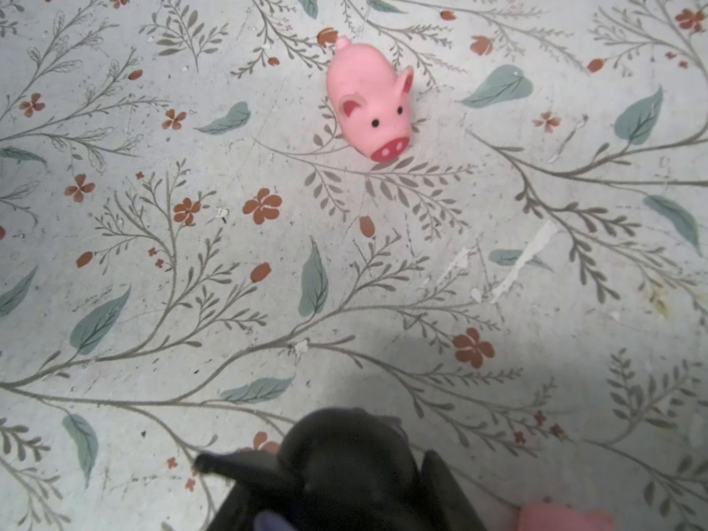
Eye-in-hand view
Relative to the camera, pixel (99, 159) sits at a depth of 0.17 meters.
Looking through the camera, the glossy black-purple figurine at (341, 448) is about 0.08 meters away.
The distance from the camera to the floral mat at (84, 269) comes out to 0.15 meters.
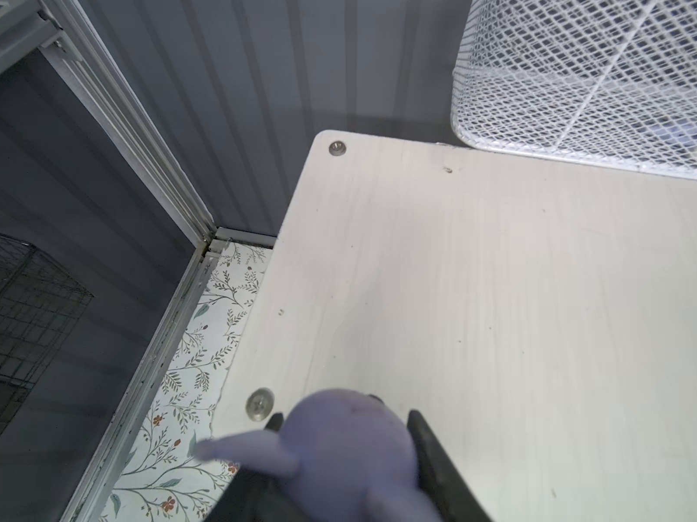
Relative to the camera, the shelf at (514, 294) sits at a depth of 0.16 meters.
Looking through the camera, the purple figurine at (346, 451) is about 0.07 meters away.
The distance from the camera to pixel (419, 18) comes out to 0.27 meters.
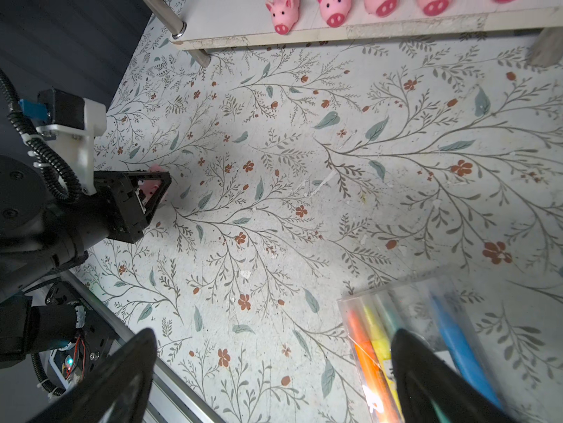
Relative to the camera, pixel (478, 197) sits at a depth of 0.22 meters.
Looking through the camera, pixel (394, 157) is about 0.26 meters away.
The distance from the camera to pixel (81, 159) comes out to 0.23 meters.
